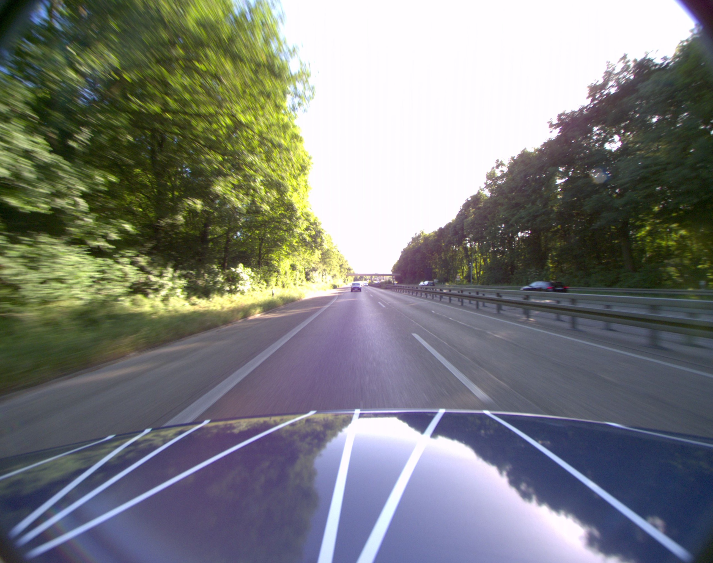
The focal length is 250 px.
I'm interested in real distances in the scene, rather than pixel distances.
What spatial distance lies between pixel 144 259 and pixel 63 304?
492 centimetres

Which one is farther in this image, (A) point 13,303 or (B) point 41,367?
(A) point 13,303

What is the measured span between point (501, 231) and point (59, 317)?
41.8m

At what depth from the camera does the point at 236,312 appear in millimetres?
11647

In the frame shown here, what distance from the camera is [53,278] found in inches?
283

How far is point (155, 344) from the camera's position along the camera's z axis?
6558 mm

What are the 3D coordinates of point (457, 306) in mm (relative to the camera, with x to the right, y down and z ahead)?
(6266, 1411, 15803)

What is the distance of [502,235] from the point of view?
35772mm

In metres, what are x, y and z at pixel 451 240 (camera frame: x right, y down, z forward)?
(21.97, -10.35, 58.71)

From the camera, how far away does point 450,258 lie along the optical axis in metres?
68.1

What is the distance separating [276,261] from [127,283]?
20.9 m

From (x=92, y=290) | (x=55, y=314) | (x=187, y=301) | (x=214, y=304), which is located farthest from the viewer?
(x=214, y=304)

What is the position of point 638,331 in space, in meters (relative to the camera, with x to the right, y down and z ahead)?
(6.02, 1.01, 5.38)

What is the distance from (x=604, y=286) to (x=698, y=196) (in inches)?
388

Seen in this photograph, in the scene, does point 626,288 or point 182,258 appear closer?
point 182,258

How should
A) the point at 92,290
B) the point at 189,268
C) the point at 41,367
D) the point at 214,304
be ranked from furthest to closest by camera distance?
the point at 189,268, the point at 214,304, the point at 92,290, the point at 41,367

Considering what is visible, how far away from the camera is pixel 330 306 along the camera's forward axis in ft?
57.4

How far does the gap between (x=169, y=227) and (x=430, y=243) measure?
68.2 metres

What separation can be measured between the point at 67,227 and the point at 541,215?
1328 inches

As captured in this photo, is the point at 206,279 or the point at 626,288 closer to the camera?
the point at 206,279

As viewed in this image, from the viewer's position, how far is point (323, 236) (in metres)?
20.2

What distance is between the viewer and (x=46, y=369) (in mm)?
4355

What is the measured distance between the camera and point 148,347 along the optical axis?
20.5ft
